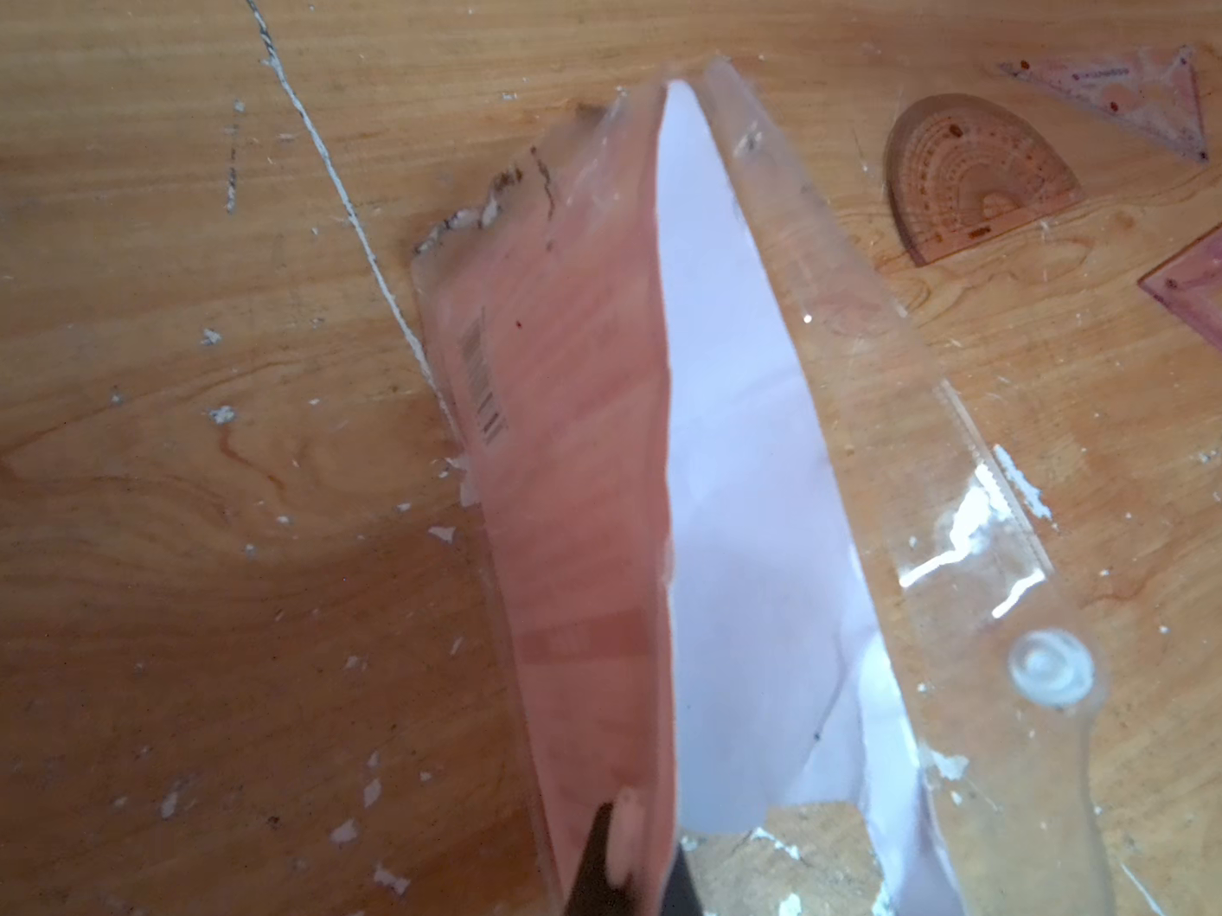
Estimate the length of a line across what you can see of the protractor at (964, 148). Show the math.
Real size ≈ 5.8 cm
Edge pixels: (942, 94), (999, 235)
Apparent size = √((999 − 942)² + (235 − 94)²) = 152 px
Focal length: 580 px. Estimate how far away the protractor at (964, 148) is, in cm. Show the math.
Distance = focal length × real size / apparent size = 580 × 5.8 / 152 = 22.1 cm
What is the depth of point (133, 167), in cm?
14.0
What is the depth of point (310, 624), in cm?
12.8
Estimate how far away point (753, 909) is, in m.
0.139
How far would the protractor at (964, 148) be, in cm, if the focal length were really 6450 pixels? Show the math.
Distance = focal length × real size / apparent size = 6450 × 5.8 / 152 = 246.1 cm
